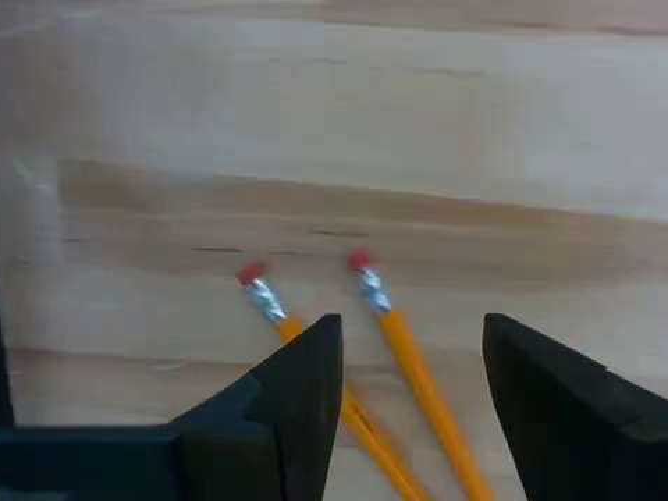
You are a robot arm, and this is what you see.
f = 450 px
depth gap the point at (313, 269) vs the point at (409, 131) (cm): 2.2
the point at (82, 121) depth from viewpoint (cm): 16.2
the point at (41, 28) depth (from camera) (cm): 15.7
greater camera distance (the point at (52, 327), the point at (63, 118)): point at (52, 327)
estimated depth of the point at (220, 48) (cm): 14.3
